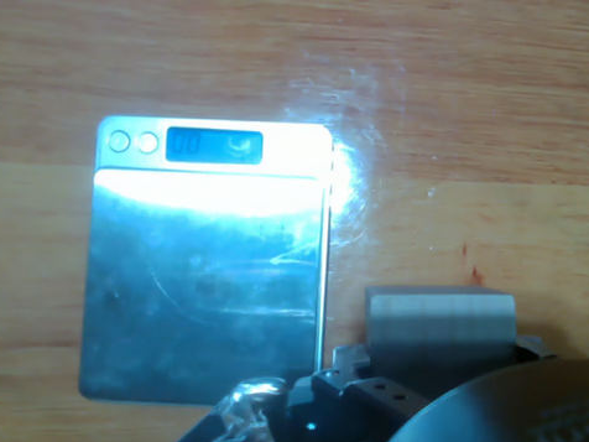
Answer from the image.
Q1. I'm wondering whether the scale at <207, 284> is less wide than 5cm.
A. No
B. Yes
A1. A.

